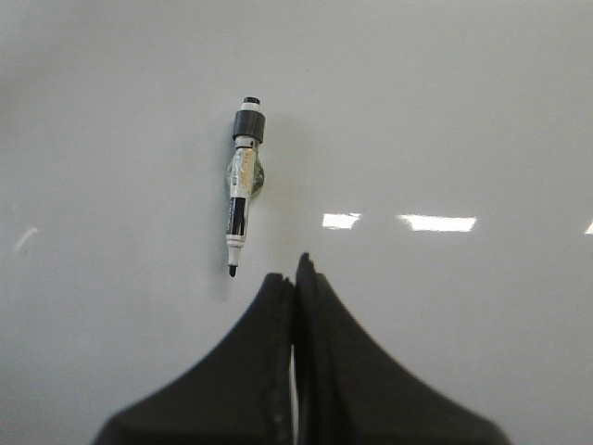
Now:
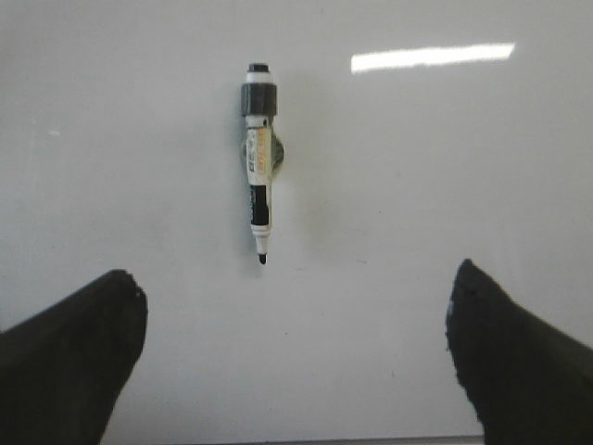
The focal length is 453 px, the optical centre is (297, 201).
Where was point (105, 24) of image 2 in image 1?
[131, 69]
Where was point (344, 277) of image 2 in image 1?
hidden
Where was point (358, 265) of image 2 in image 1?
hidden
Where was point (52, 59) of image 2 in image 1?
[80, 91]
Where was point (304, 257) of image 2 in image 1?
hidden
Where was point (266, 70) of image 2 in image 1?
[258, 103]
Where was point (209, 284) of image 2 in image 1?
[176, 302]
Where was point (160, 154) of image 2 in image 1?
[155, 175]
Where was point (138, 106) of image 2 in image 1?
[144, 134]
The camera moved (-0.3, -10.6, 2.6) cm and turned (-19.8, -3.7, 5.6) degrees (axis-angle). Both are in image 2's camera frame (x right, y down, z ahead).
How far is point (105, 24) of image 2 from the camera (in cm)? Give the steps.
Same point in image 1: (131, 69)
Lens distortion: small
Corrected for the turn = (131, 69) rotated by (19.8, 3.7, -5.6) degrees = (116, -102)
Disparity in y = -102 - 24 = -126 px
Pixels from centre = -102 - 201 = -303 px
Depth = (focal length * move down - pixels from centre * move ahead) / disparity = (453 * (-10.6) - (-303) * 2.6) / (-126) = (-4801.8 - (-787.8)) / (-126) = -4014 / (-126) = 31.9 cm
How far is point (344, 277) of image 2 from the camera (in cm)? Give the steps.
Same point in image 1: hidden, so can't triangulate
Estimated depth ~ 34.8 cm
